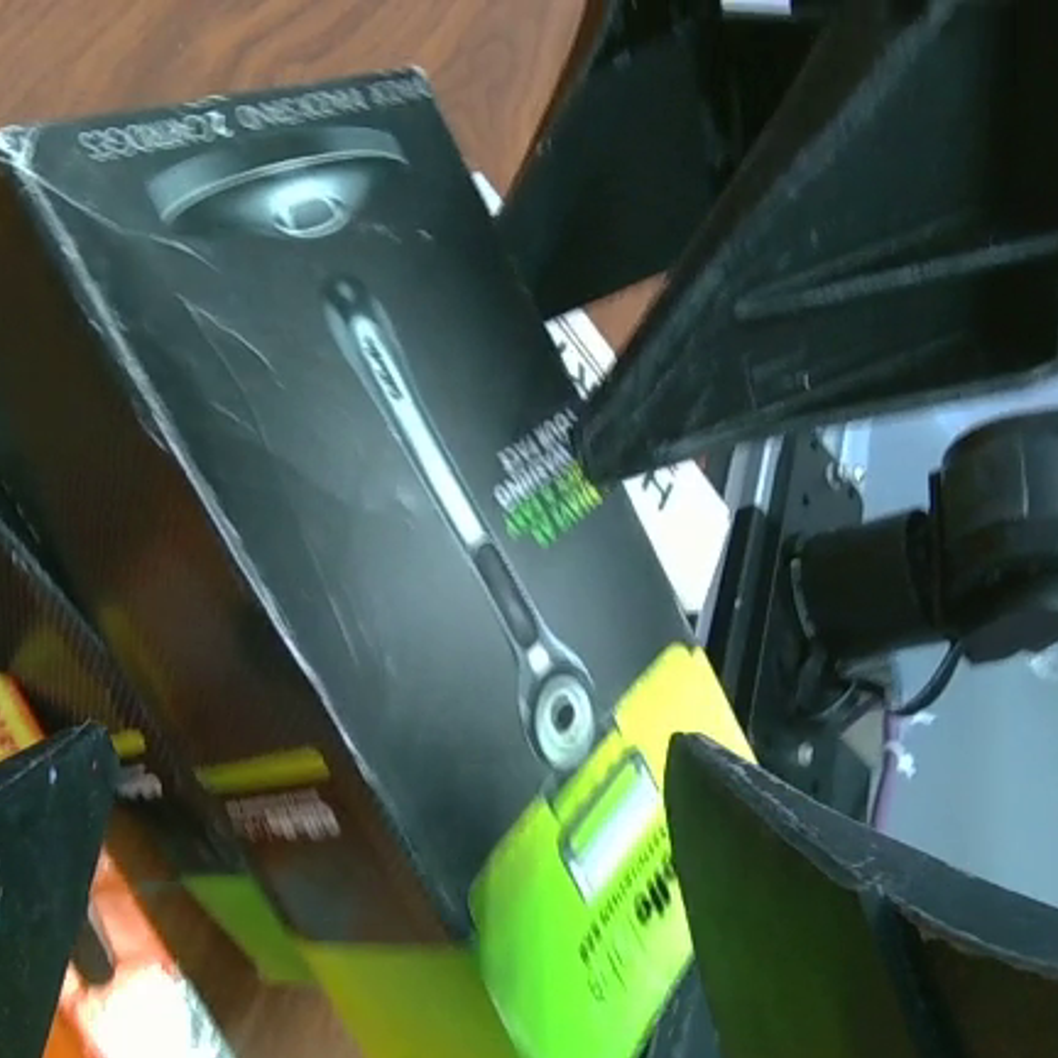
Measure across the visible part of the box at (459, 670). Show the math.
Physical size ≈ 18.2 cm
Opposite edges: (110, 118), (665, 996)
Size in the image = √((665 - 110)² + (996 - 118)²) = 1039 px
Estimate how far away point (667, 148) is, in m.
0.216
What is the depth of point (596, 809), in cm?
18.5
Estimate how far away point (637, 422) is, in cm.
16.0
